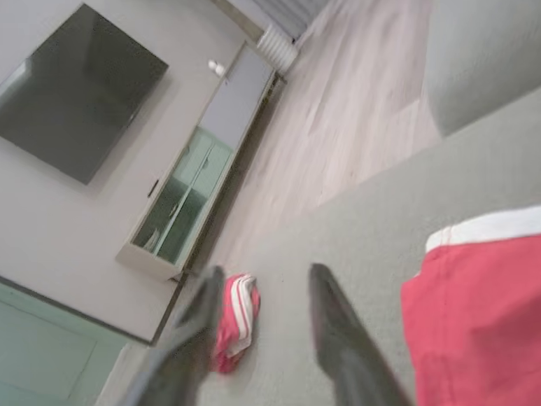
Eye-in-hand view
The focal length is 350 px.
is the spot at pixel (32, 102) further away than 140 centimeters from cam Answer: Yes.
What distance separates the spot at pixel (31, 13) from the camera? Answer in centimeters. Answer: 246.2 centimeters.
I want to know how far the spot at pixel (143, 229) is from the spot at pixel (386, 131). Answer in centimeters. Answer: 156.2 centimeters.
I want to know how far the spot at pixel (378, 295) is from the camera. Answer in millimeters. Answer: 296 millimeters.
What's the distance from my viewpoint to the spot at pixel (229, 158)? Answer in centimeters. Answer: 254.9 centimeters.
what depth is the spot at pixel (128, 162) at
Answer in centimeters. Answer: 249.1 centimeters.
